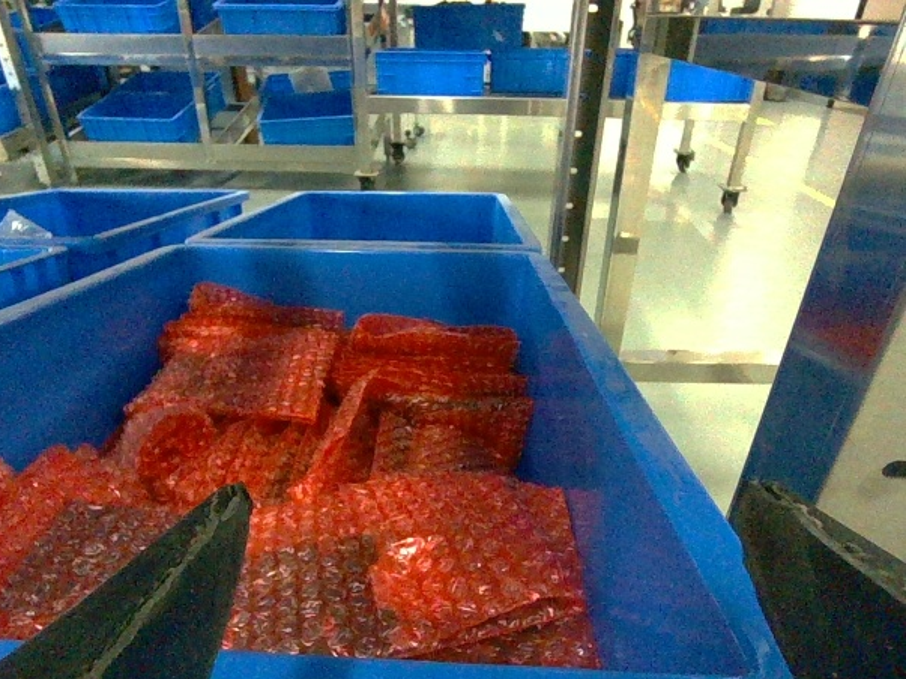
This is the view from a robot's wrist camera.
the large blue bin seen at (72, 341) forward separation from the gripper tips along the tool axis: 27.6cm
